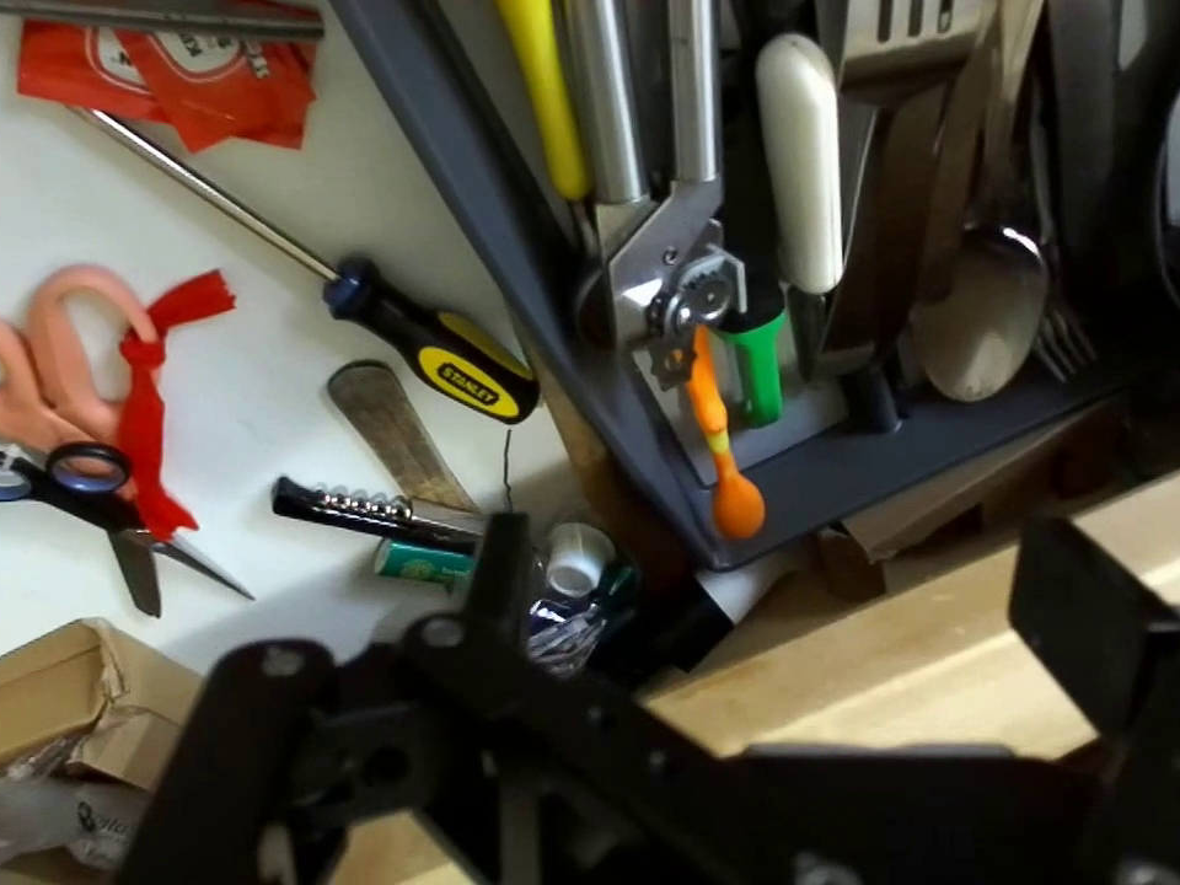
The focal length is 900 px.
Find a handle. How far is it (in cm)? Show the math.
Position in the image: (795, 87)
Opposite edges: (768, 167), (838, 159)
Span in the image = sqrt((838 - 768)**2 + (167 - 159)**2) = 70 px
Actual span ~ 2.2 cm
Distance from the camera = focal length * actual span / span in the image = 900 * 2.2 / 70 = 28.3 cm
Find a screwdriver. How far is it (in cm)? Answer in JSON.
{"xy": [462, 364], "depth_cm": 35.6}
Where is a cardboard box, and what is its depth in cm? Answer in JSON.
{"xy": [85, 684], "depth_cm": 38.3}
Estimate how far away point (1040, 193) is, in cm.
35.5
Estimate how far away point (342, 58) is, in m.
0.282
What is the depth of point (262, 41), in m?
0.269
